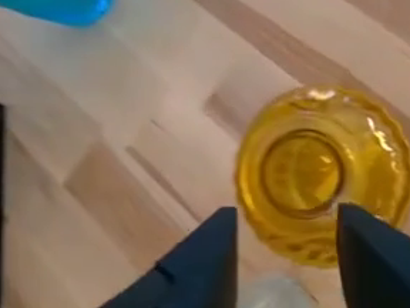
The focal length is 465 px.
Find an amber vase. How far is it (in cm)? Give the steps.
Location: (322, 171)
Edge pixels: (245, 219), (399, 124)
Size in the image = √((399 − 245)² + (219 − 124)²) = 181 px
Real size ≈ 5.6 cm
Depth = focal length × real size ÷ size in the image = 465 × 5.6 ÷ 181 = 14.4 cm
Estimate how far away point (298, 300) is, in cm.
22.6
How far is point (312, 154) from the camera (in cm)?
13.2
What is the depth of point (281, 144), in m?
0.135
